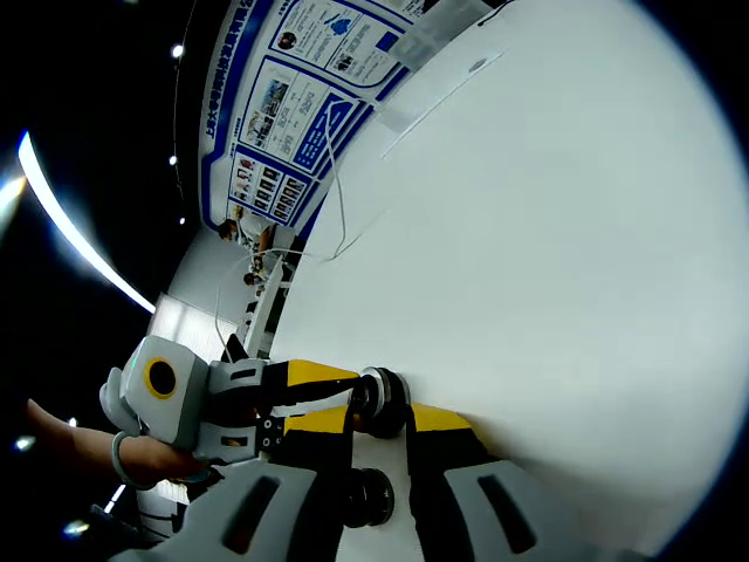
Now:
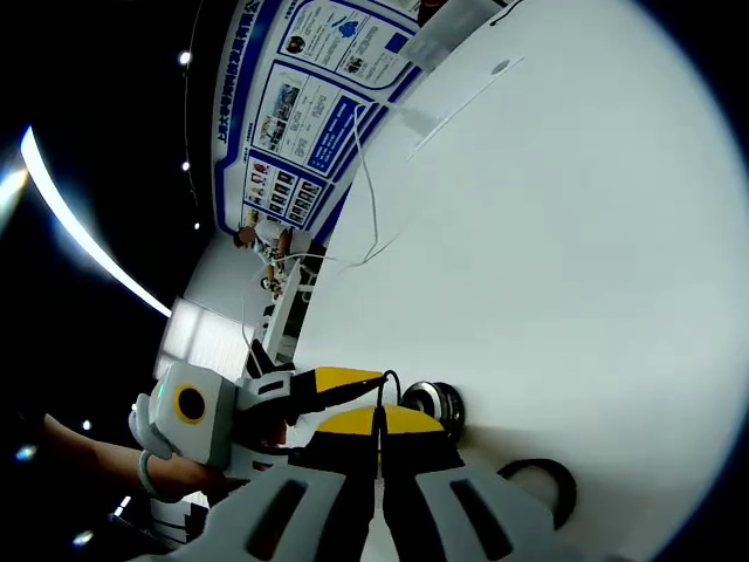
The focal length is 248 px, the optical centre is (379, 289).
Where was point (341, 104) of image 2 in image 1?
[328, 102]
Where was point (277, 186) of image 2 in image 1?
[263, 182]
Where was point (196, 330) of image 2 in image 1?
[179, 326]
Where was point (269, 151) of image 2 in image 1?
[256, 147]
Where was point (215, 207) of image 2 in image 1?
[201, 202]
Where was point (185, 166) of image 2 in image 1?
[172, 161]
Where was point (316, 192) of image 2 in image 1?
[301, 189]
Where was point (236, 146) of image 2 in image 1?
[224, 141]
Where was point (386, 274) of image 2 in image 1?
[353, 267]
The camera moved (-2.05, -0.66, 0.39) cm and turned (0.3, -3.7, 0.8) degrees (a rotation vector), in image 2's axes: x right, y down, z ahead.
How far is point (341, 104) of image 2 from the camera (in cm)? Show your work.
Match in image 1: (328, 102)
Lens distortion: too large to triangulate
Depth ≈ 172.5 cm
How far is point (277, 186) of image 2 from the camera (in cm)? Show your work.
Match in image 1: (263, 182)
Lens distortion: too large to triangulate
Depth ≈ 280.9 cm
